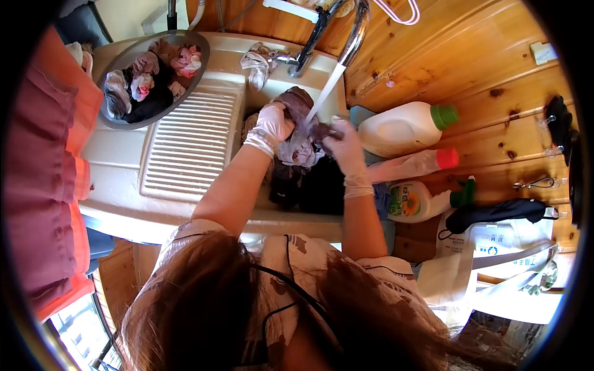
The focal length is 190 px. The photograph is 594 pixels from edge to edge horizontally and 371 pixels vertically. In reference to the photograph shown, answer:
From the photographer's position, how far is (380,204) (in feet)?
1.620

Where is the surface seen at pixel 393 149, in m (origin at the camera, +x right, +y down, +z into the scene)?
(0.263, -0.084, 0.445)

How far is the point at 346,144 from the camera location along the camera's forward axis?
38.4 cm

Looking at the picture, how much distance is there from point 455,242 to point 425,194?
14.9cm

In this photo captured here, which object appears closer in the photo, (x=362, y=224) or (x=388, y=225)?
(x=362, y=224)

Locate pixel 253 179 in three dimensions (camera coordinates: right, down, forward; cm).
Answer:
(-7.2, -0.5, 34.3)

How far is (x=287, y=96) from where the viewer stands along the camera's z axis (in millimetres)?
373

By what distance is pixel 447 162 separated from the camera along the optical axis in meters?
0.290

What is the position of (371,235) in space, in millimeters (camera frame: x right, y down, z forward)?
(153, 105, 341)

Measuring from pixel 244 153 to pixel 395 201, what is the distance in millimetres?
422

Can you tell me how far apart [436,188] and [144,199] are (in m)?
0.759

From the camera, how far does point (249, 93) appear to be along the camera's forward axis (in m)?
0.570

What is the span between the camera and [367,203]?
0.361 metres

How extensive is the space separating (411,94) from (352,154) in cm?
26.9

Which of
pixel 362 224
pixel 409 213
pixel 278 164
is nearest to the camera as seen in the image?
pixel 362 224

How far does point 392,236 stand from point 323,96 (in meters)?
0.450

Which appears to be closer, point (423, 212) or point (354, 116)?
point (423, 212)

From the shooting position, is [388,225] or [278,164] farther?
[278,164]

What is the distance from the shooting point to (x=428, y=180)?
0.432m

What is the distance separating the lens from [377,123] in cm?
39.6

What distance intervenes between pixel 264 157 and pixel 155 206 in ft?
0.980

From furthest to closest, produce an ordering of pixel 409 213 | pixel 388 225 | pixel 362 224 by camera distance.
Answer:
1. pixel 388 225
2. pixel 409 213
3. pixel 362 224

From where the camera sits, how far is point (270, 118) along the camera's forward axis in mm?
357
